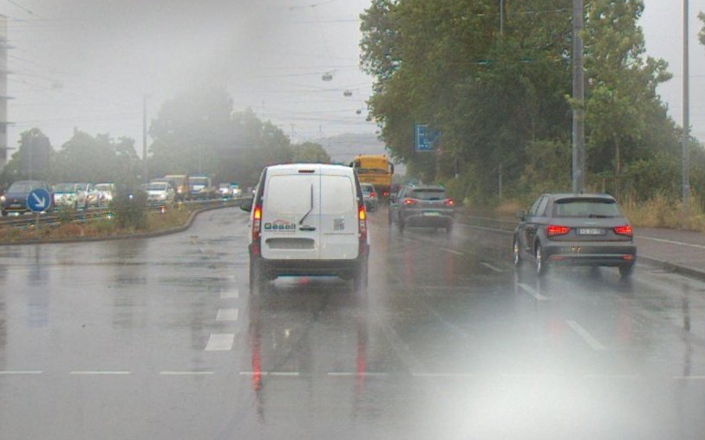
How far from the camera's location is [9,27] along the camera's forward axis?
34.7m

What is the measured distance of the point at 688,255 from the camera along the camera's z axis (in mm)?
27620

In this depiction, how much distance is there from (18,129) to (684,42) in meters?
18.5

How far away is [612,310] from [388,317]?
7351 mm

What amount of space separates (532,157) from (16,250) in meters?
33.0

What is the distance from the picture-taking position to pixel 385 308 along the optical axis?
17912mm

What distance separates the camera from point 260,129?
19.8 meters

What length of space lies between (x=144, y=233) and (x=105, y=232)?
3.73ft

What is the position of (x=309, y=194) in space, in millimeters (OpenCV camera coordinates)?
(-610, -342, 19796)

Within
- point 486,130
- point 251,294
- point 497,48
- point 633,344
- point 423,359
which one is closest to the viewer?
point 423,359

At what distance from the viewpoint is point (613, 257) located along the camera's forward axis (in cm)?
2305

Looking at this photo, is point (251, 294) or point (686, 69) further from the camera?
point (686, 69)

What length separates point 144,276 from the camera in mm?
35465

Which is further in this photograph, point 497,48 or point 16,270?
point 497,48

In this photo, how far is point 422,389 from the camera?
10894 mm

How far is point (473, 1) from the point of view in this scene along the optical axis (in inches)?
2637

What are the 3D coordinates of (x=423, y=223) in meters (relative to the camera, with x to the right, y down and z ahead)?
(2.20, 0.12, 43.11)

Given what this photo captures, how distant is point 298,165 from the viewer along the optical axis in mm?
19930

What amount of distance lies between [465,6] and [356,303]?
50.0m

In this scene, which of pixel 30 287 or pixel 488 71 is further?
pixel 488 71

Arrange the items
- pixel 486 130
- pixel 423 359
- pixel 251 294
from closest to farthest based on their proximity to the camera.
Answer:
pixel 423 359
pixel 251 294
pixel 486 130

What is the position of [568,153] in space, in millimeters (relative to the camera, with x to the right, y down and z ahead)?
(9047, -2659, 58247)

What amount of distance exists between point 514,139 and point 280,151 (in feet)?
144
